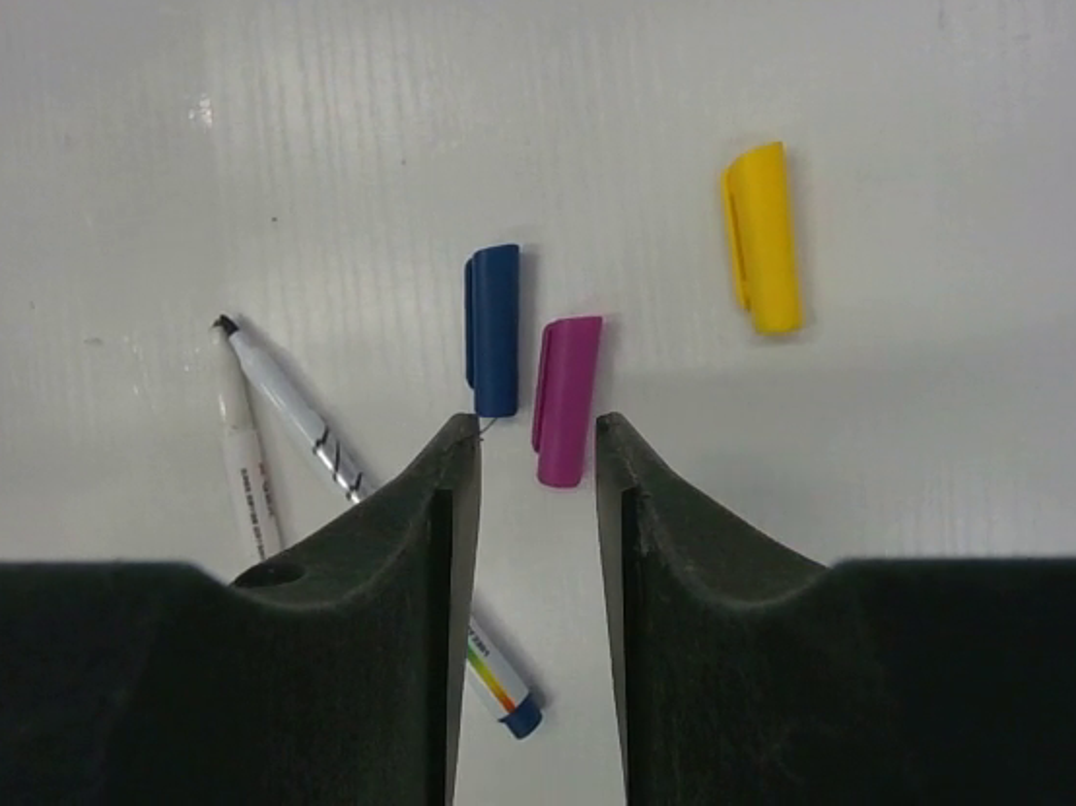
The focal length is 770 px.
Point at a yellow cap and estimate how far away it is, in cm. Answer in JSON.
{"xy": [756, 179], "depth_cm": 16.6}
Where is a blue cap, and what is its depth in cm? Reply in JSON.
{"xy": [494, 270], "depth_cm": 18.1}
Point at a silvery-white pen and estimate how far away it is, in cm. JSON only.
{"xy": [488, 671], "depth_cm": 19.3}
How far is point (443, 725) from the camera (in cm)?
9.2
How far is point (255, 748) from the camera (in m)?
0.044
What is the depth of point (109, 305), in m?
0.217
